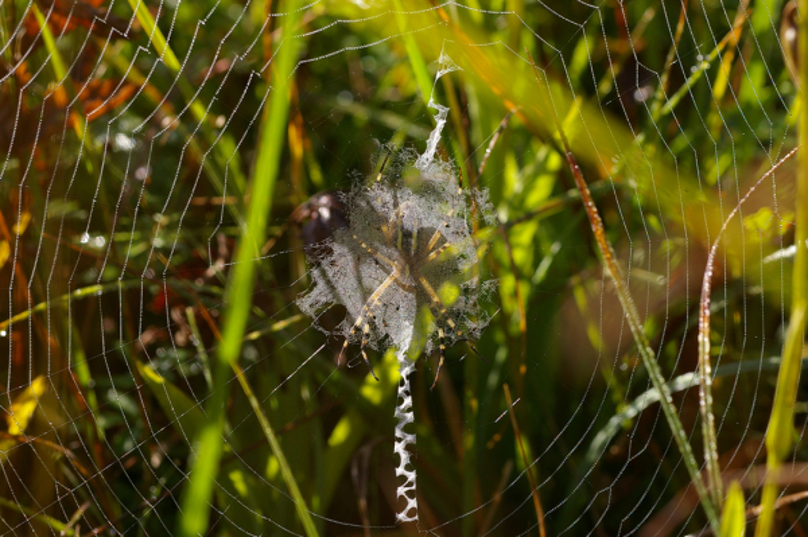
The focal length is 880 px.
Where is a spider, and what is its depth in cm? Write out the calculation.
Location: (403, 264)
Edges: (376, 377), (422, 170)
Size in the image = sqrt((422 - 376)^2 + (377 - 170)^2) = 212 px
True size ≈ 4.1 cm
Depth = focal length * true size / size in the image = 880 * 4.1 / 212 = 17.0 cm
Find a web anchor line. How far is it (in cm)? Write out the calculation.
Location: (404, 443)
Edges: (401, 351), (407, 521)
Size in the image = sqrt((407 - 401)^2 + (521 - 351)^2) = 170 px
True size ≈ 2.9 cm
Depth = focal length * true size / size in the image = 880 * 2.9 / 170 = 15.0 cm
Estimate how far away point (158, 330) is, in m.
0.169
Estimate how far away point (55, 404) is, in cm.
14.5
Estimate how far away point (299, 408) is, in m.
0.150
